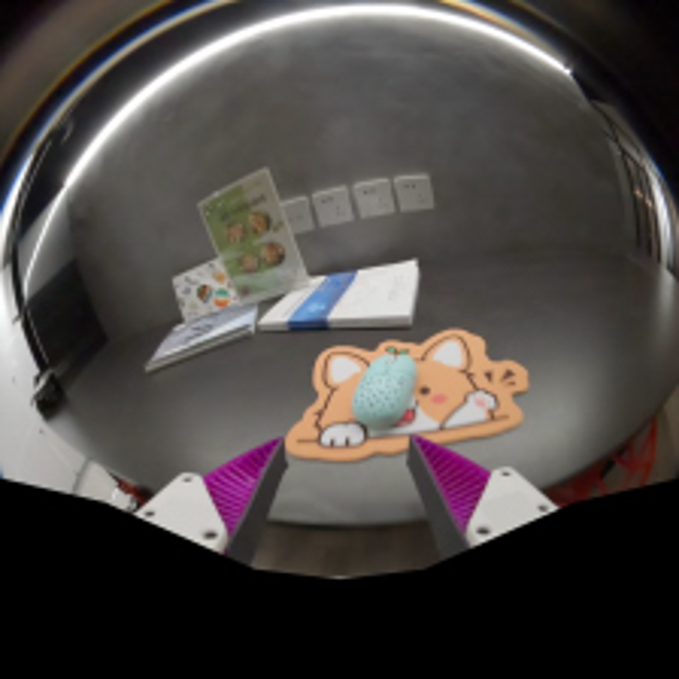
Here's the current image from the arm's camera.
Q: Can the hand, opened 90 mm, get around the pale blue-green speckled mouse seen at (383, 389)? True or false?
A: true
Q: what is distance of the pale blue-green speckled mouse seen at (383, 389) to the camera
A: 26.5 cm
